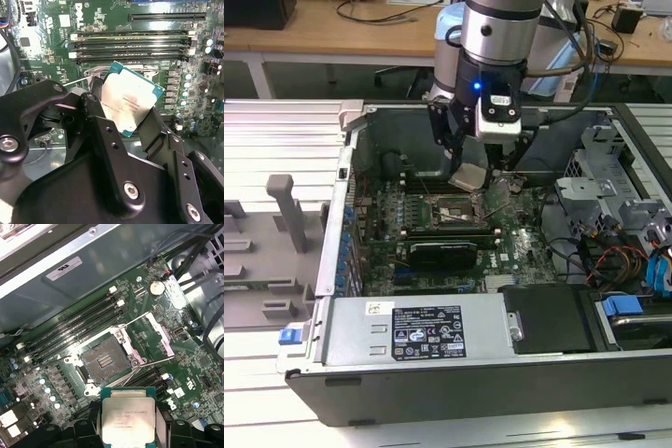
Camera-to-pixel (205, 257) range?
Answer:
26.9 cm
Camera-to-pixel (70, 372) range?
Answer:
27.1 cm
Camera-to-socket at (104, 362) range?
Answer:
26.3 cm
Camera-to-pixel (32, 400) range?
Answer:
27.6 cm
Camera-to-pixel (115, 397) range?
Answer:
14.4 cm
Camera-to-held chip at (128, 418) range?
Answer:
14.3 cm
